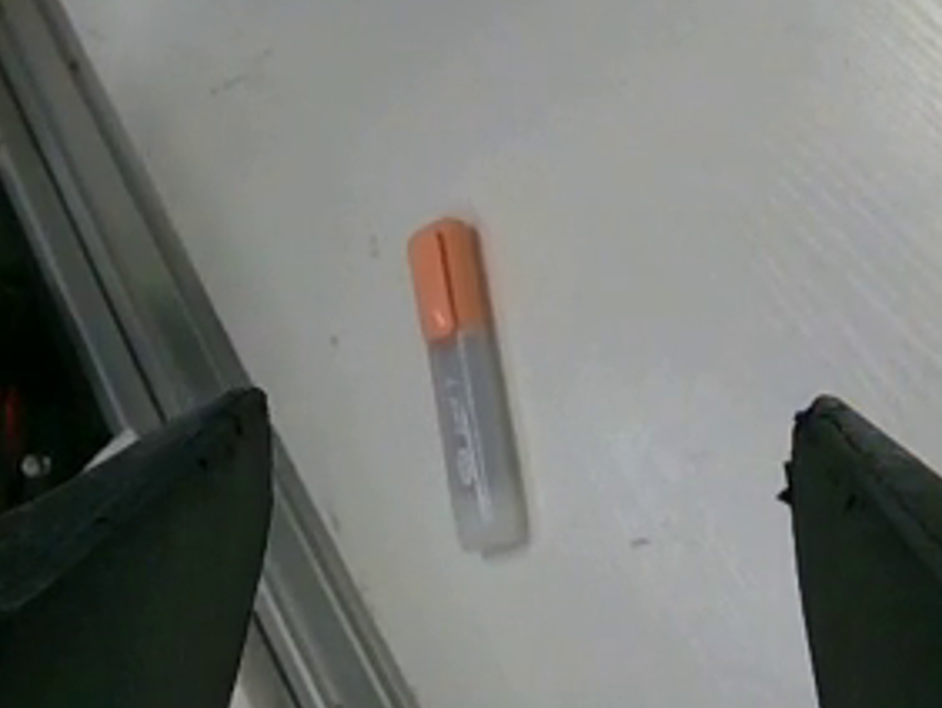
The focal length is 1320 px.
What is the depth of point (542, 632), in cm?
43.0
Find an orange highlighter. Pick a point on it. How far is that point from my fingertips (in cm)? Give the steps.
Where the fingertips would meet: pixel (525, 423), depth ≈ 14.9 cm
Orange highlighter: pixel (449, 248), depth ≈ 46.7 cm
Forward = object depth - fingertip depth = 46.7 - 14.9 = 31.8 cm
Right of the fingertips ≈ -4.0 cm
Down from the fingertips ≈ -2.1 cm
Total distance = √(forward² + right² + down²) = √(31.8² + (-4.0)² + (-2.1)²) = 32.1 cm
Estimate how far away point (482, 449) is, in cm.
44.7
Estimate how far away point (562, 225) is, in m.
0.453
